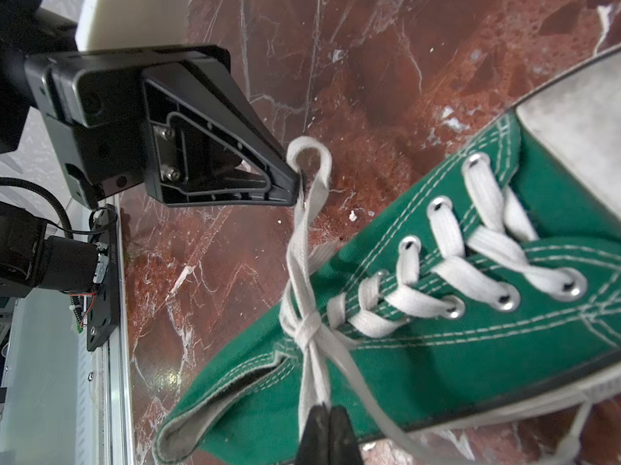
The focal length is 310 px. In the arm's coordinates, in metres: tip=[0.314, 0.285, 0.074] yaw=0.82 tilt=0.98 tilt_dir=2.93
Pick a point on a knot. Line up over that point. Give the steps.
Knot: pixel (308, 331)
Where the gripper would land: (379, 404)
Error right in the picture ≈ -0.008 m
Error up in the picture ≈ 0.026 m
Picture right, in the arm's axes = (cos(yaw), sin(yaw)) = (cos(0.82), sin(0.82)) = (0.682, 0.731)
Picture up, in the arm's axes = (-sin(yaw), cos(yaw)) = (-0.731, 0.682)
Move = error right × picture right + error up × picture up = -0.008 × (0.682, 0.731) + 0.026 × (-0.731, 0.682) = (-0.024, 0.012) m
Target = tip + move = (0.314, 0.285) + (-0.024, 0.012) = (0.290, 0.297) m
Distance to move = √((-0.024)² + 0.012²) = 0.027 m
Lined up before the move (within 0.02 m)? 0.027 ≥ 0.02, so no
